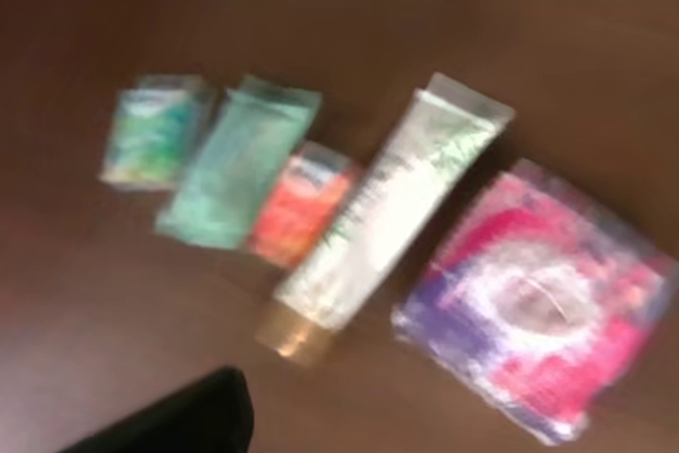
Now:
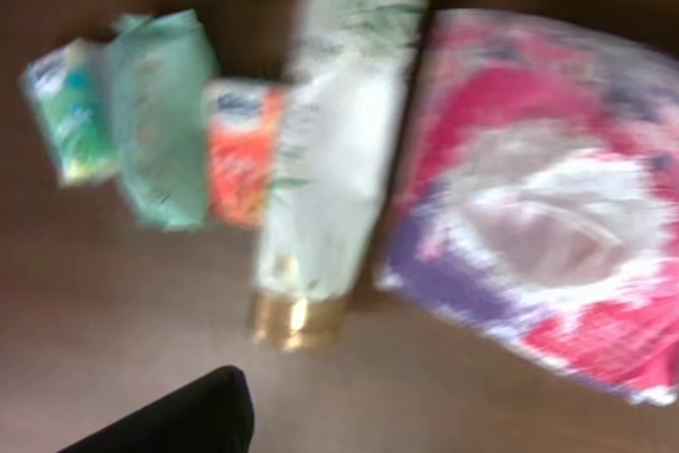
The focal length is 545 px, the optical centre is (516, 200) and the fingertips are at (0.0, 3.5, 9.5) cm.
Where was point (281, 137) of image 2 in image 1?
[350, 207]
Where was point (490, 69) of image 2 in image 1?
[515, 209]
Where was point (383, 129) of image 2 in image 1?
[412, 227]
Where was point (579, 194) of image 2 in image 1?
[555, 288]
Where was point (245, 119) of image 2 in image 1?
[309, 187]
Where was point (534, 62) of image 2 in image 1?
[542, 214]
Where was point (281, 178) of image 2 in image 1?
[339, 232]
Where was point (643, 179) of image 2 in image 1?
[590, 291]
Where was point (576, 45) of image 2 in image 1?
[568, 212]
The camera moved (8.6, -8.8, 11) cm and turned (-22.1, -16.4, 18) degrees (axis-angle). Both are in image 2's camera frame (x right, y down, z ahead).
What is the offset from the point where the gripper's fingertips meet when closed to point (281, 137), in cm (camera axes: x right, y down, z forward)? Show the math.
In image 1: (350, 207)
Lens distortion: small
Without the rotation = (350, 207) rotated by (22.1, 16.4, -18) degrees = (482, 23)
Parallax in x = 482 - 281 = 201 px
Pixels from centre = 482 - 516 = -34 px
Depth = (focal length * move right - pixels from centre * move ahead) / parallax = (545 * 8.6 - (-34) * 11) / 201 = (4687 - (-374)) / 201 = 5061 / 201 = 25.2 cm
Right of the camera = (x - centre x) * depth / focal length = (281 - 516) * 25.2 / 545 = -10.9 cm
Down from the camera = (y - centre y) * depth / focal length = (137 - 200) * 25.2 / 545 = -2.9 cm
Offset = (right, down, depth) - fingertips = (-10.9, -2.9, 25.2) - (0.0, 3.5, 9.5) = (-10.9, -6.4, 15.7) cm
Would closing now pinch that exact spot? no
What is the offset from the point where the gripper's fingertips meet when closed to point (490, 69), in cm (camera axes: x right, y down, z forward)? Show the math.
In image 1: (515, 209)
Lens distortion: small
Without the rotation = (515, 209) rotated by (22.1, 16.4, -18) degrees = (648, -40)
Parallax in x = 648 - 490 = 158 px
Pixels from centre = 648 - 516 = 132 px
Depth = (focal length * move right - pixels from centre * move ahead) / parallax = (545 * 8.6 - 132 * 11) / 158 = (4687 - 1452) / 158 = 3235 / 158 = 20.5 cm
Right of the camera = (x - centre x) * depth / focal length = (490 - 516) * 20.5 / 545 = -1.0 cm
Down from the camera = (y - centre y) * depth / focal length = (69 - 200) * 20.5 / 545 = -4.9 cm
Offset = (right, down, depth) - fingertips = (-1.0, -4.9, 20.5) - (0.0, 3.5, 9.5) = (-1.0, -8.4, 11.0) cm
Would closing now pinch that exact spot? no
